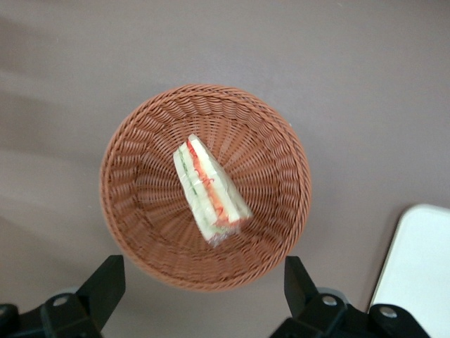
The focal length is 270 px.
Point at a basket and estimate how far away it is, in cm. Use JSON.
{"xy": [140, 211], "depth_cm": 42.4}
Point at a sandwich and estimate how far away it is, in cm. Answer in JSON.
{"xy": [209, 189], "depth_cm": 32.9}
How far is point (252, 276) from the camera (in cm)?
39.5
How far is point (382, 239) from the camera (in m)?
0.44
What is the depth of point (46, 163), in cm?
42.6
